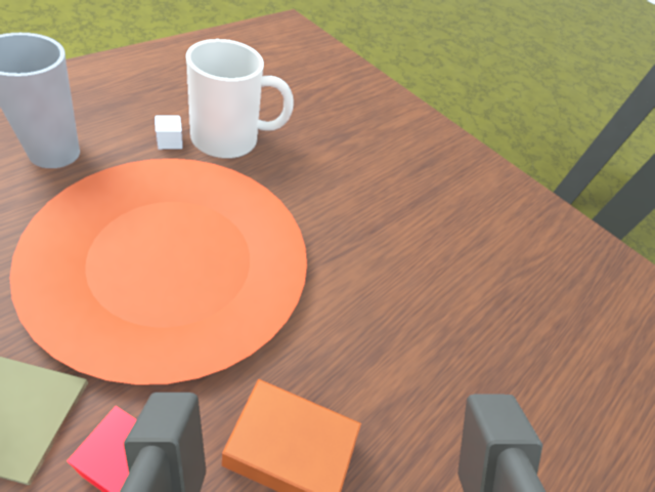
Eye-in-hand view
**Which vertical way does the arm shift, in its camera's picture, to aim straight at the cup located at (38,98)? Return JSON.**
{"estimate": "up"}

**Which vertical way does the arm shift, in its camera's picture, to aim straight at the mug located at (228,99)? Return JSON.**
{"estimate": "up"}

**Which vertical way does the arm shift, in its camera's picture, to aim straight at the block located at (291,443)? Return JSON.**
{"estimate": "down"}

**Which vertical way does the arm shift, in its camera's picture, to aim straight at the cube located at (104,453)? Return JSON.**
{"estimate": "down"}

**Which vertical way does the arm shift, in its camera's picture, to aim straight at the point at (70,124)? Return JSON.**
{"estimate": "up"}

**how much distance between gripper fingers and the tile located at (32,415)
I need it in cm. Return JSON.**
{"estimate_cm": 29.5}

